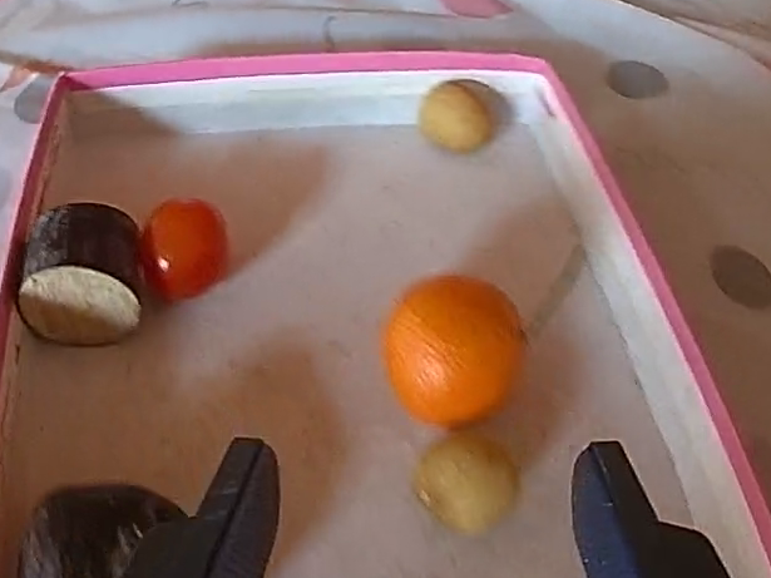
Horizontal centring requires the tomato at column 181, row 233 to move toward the right.
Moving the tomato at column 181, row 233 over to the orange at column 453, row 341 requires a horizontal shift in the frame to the right.
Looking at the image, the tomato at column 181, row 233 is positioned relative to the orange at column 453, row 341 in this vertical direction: up.
